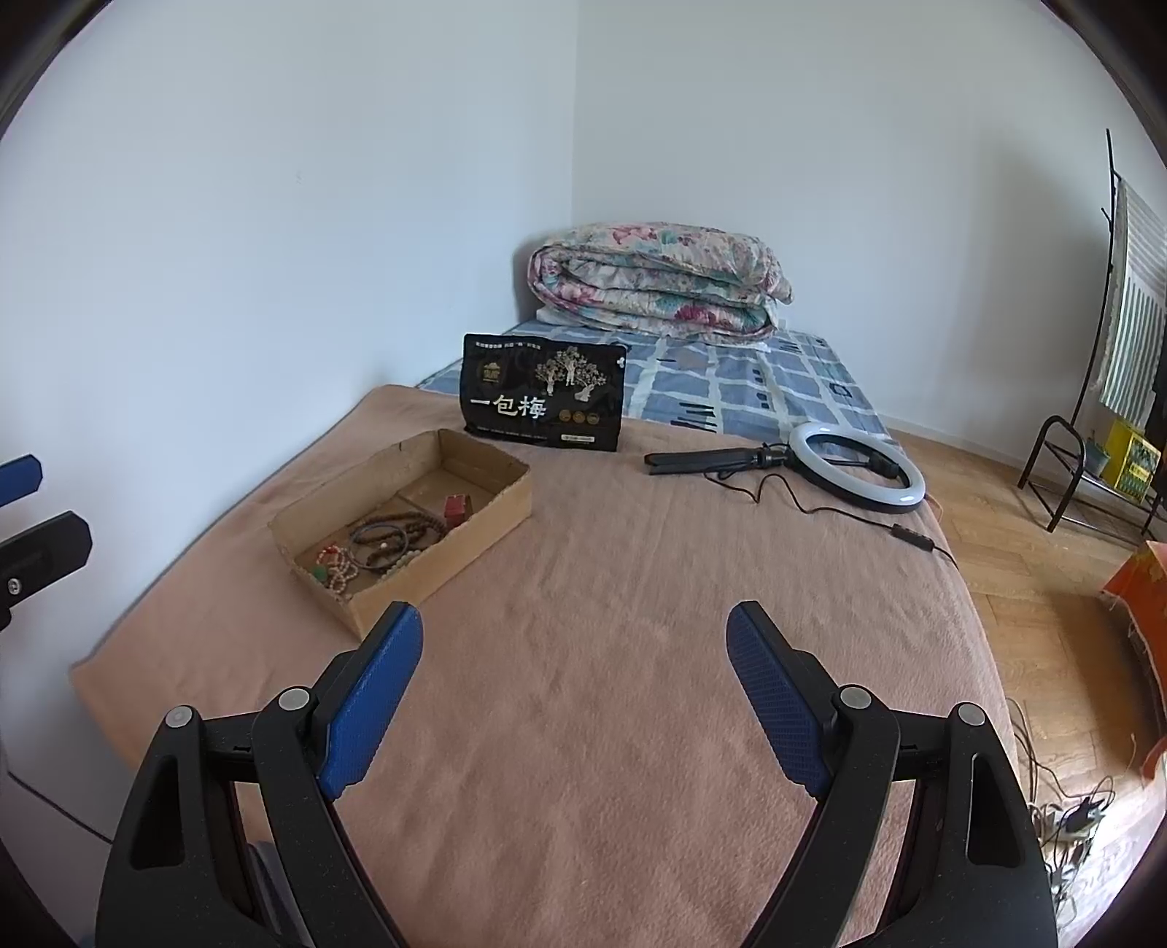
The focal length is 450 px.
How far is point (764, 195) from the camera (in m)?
1.253
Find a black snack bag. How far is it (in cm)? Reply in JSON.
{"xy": [544, 402], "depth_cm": 62.2}
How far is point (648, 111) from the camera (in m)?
1.191
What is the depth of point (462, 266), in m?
0.944
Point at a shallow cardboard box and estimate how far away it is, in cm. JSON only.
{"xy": [475, 537], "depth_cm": 43.2}
